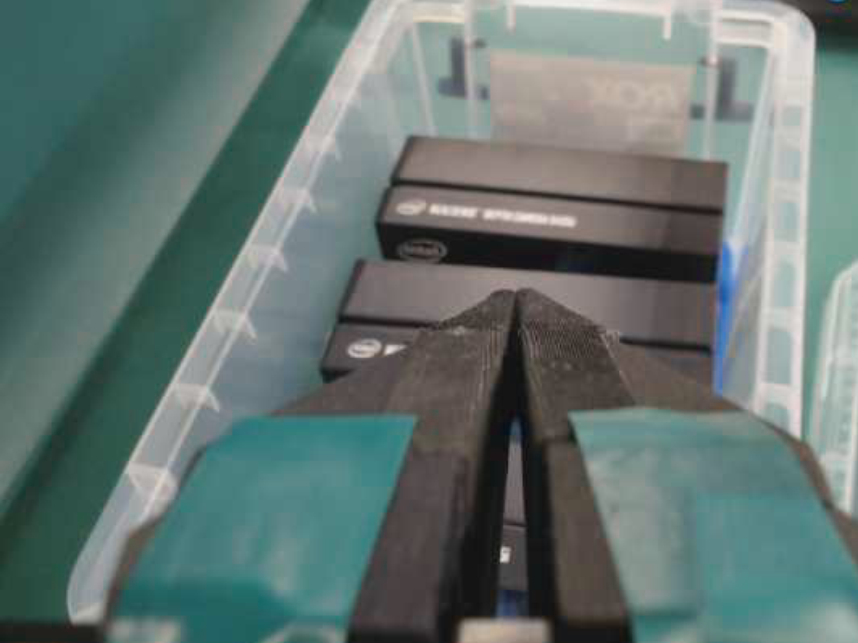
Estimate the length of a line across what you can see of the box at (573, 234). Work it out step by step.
Actual size ≈ 13.8 cm
Endpoints: (377, 220), (720, 245)
Size in pixels = √((720 - 377)² + (245 - 220)²) = 344 px
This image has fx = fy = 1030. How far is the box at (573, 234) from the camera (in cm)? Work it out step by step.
Distance from the camera = focal length × actual size / size in pixels = 1030 × 13.8 / 344 = 41.3 cm
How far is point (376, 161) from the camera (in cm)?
44.3
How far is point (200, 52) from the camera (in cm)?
59.8
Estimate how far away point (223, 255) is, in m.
0.567
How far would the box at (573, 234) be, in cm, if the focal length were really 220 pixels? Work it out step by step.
Distance from the camera = focal length × actual size / size in pixels = 220 × 13.8 / 344 = 8.8 cm
